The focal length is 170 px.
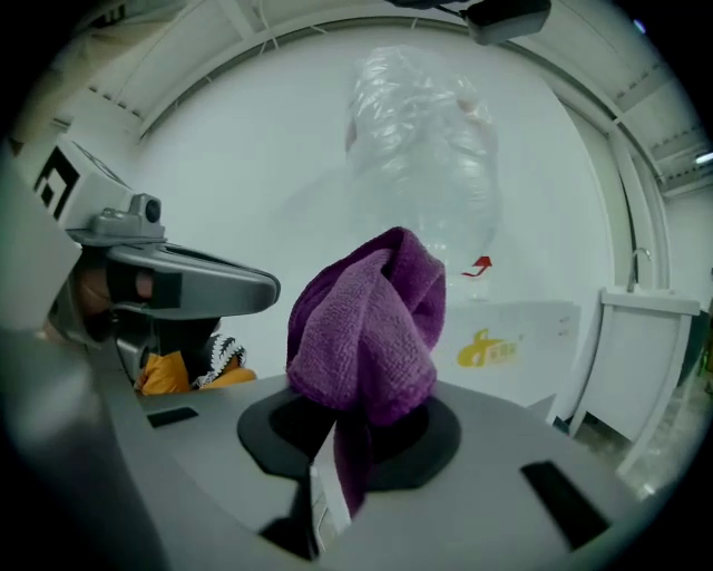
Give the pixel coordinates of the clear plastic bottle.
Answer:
(429, 146)

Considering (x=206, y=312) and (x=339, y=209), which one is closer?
(x=206, y=312)

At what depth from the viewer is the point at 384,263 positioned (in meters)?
0.086

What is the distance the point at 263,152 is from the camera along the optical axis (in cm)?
53.4

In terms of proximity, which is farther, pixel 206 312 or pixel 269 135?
pixel 269 135

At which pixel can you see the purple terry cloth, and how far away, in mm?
[368, 325], 71 mm

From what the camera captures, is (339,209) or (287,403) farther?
(339,209)

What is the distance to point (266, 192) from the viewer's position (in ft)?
1.743

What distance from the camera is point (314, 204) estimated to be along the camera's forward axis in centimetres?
50.4

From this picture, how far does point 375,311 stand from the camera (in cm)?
7.4

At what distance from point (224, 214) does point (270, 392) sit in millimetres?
785

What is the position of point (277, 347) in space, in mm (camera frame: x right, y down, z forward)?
(-271, 220, 523)

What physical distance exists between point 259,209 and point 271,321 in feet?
1.335

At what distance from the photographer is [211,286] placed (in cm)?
6.8

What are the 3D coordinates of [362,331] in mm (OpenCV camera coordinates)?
(2, 21, 70)

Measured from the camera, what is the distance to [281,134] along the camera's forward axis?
52.3cm

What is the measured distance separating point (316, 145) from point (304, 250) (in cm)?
39.7

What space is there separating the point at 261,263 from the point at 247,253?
77mm

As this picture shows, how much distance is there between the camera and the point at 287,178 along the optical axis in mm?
519
